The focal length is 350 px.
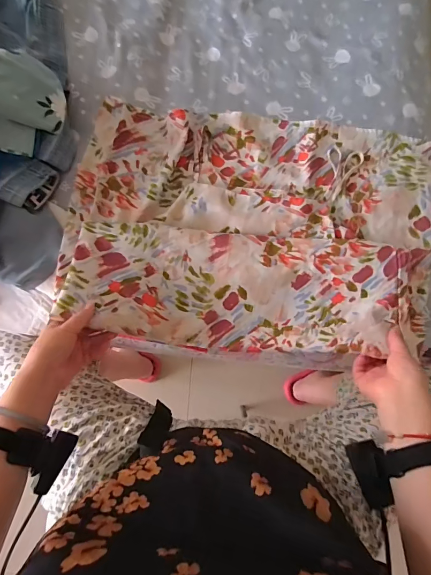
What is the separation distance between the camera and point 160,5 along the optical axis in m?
0.646

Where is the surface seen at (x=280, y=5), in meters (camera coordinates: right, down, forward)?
(0.119, -0.523, 0.655)

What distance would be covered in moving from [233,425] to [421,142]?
559 millimetres

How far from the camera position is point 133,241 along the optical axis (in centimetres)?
53.0

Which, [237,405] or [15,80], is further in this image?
[237,405]

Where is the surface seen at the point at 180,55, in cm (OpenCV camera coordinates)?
(-6.5, -42.2, 63.4)

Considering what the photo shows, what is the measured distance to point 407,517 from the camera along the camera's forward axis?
1.187ft

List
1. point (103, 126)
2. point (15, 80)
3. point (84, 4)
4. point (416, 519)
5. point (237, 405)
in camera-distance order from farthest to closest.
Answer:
point (237, 405) → point (84, 4) → point (103, 126) → point (15, 80) → point (416, 519)

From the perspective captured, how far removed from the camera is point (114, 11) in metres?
0.632

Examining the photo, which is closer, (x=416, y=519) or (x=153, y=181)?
(x=416, y=519)

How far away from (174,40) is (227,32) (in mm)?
99

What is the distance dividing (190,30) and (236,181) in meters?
0.316

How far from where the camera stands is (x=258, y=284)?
0.551 metres

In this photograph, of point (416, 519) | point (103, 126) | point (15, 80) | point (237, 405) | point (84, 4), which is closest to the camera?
point (416, 519)

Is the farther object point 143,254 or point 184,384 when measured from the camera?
point 184,384

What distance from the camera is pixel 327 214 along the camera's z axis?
1.855ft

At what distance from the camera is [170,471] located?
0.307 m

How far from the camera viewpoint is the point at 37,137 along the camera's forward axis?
52.2 centimetres

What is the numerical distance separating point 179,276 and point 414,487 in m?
0.392

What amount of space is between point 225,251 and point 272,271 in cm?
8.1

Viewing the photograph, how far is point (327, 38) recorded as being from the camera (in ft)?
2.110

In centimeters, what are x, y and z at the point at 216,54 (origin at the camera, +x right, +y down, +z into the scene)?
(0.0, -42.5, 63.8)

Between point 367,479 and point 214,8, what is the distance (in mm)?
801
